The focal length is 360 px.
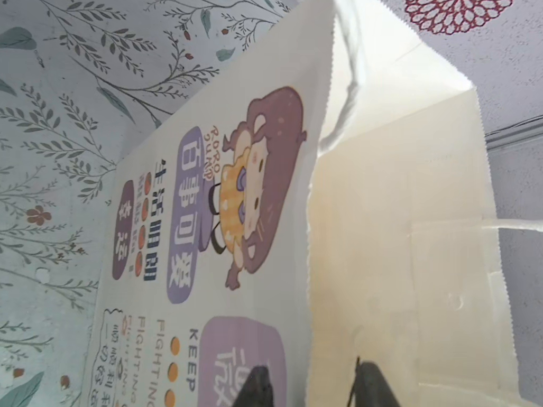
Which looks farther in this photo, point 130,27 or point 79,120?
point 130,27

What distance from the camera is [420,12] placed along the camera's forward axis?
0.534 metres

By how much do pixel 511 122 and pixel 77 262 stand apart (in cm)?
91.0

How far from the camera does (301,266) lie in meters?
0.107

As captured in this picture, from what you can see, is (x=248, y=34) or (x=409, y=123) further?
(x=248, y=34)

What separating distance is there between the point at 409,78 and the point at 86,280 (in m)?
0.295

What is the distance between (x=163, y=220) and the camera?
22.6 centimetres

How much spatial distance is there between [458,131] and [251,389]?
16.4 cm

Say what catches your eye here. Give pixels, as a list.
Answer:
- white paper bag (390,224)

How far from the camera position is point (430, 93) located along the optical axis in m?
0.182

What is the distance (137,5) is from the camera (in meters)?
0.375

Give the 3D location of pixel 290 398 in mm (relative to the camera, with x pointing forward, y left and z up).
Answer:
(103, -6, -51)

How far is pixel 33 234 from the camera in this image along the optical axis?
31.4cm

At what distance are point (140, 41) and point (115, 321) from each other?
0.824 ft

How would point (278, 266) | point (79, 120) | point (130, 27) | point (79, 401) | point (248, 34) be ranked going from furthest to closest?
point (248, 34)
point (130, 27)
point (79, 120)
point (79, 401)
point (278, 266)

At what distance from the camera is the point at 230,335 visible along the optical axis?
147 millimetres

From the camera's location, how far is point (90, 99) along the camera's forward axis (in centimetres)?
34.9

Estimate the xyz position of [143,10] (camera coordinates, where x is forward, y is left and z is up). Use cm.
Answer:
(37.7, 12.8, 18.5)
